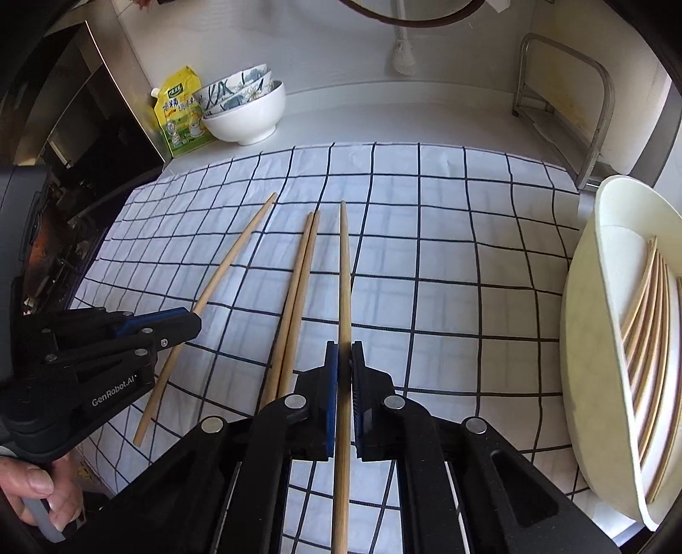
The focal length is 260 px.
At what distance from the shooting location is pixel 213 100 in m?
0.247

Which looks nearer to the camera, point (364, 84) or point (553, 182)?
point (553, 182)

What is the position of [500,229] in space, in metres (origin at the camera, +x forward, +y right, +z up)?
(0.191, 0.135, 0.053)

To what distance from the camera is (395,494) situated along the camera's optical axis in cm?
11.7

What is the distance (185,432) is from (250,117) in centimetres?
37.0

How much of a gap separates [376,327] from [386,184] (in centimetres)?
14.2

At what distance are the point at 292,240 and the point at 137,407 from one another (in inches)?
8.50

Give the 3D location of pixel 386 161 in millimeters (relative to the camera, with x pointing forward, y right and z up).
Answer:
(236, 44, 129)

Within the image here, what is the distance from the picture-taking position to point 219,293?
0.207 m

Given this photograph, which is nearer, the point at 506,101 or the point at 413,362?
the point at 413,362

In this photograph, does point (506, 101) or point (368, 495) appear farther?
point (506, 101)

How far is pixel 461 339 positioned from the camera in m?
0.157

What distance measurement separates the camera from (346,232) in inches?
7.59

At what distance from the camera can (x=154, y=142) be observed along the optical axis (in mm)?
355

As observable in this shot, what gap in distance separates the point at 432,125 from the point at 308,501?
422 millimetres

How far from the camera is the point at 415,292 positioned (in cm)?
17.9

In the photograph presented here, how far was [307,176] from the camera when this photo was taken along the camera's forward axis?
0.850 ft

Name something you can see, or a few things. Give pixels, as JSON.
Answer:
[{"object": "cream oval tray", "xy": [584, 341]}]
